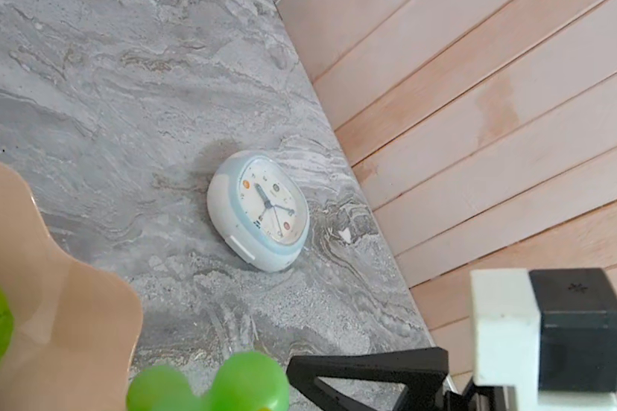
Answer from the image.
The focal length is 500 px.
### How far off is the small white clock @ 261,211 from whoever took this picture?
Somewhere near 442 millimeters.

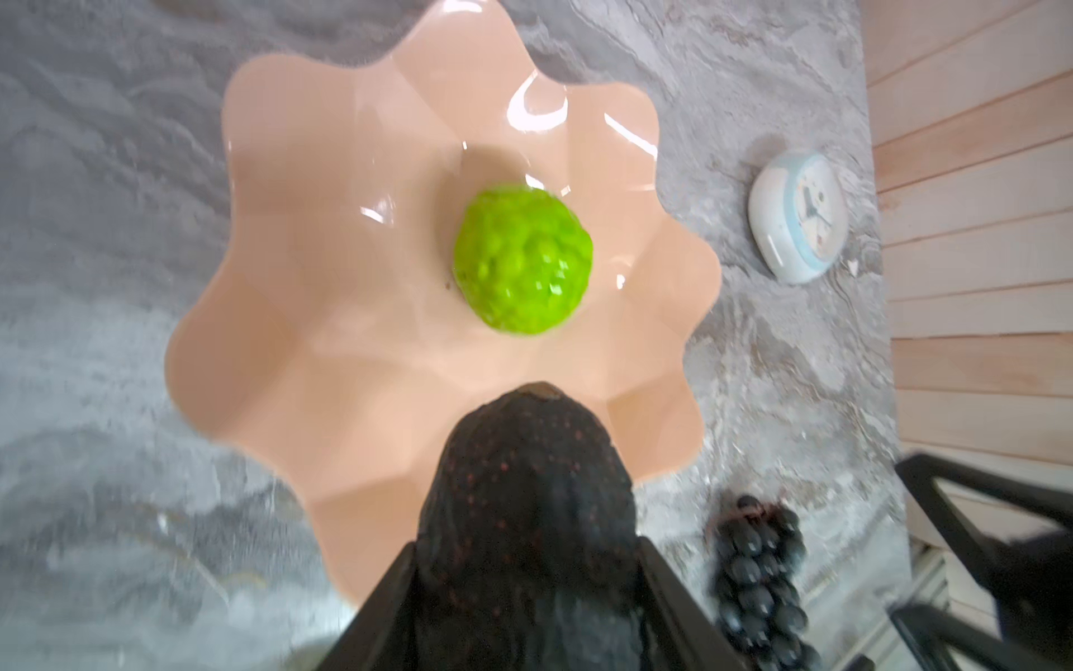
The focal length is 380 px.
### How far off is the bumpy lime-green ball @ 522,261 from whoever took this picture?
Somewhere near 159 millimeters.

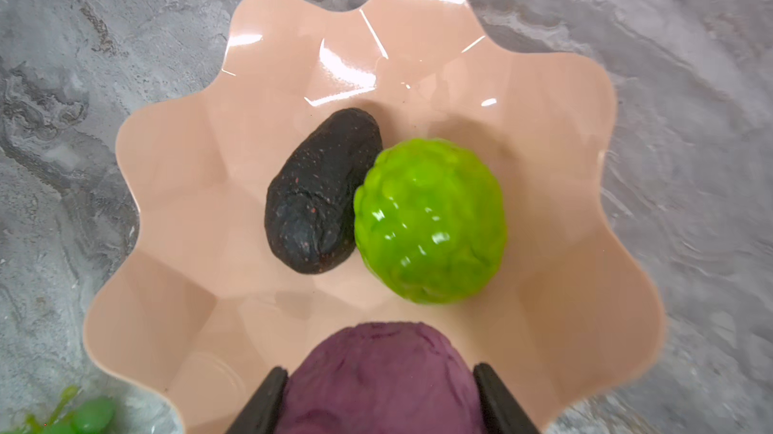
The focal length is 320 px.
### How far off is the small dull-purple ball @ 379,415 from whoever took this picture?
Somewhere near 68 millimeters.

